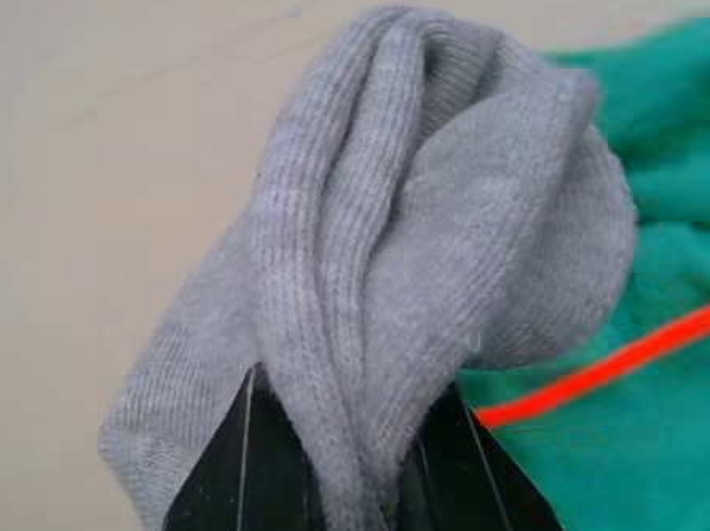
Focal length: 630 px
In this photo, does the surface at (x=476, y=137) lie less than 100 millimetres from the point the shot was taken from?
Yes
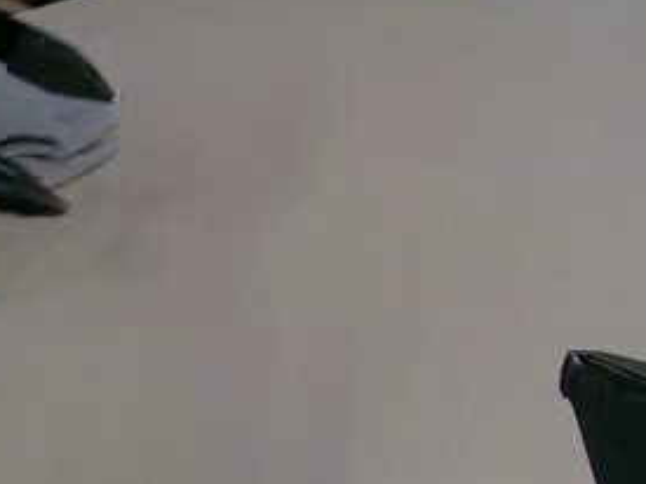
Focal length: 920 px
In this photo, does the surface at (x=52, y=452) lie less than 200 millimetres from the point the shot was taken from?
No
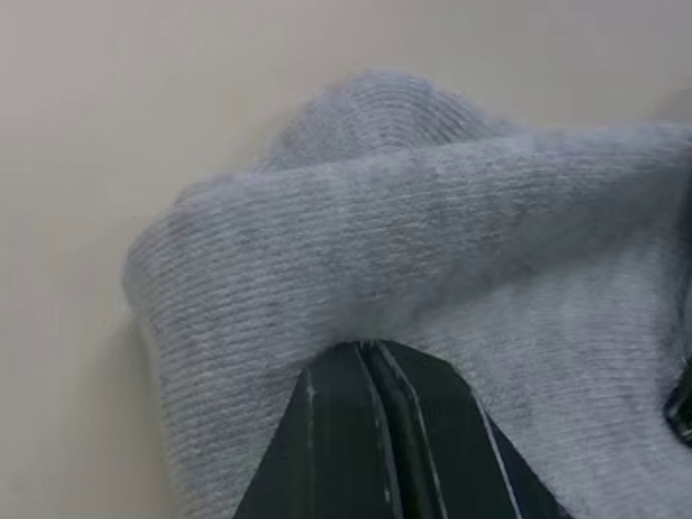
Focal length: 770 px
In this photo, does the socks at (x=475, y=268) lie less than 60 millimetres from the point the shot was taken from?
No
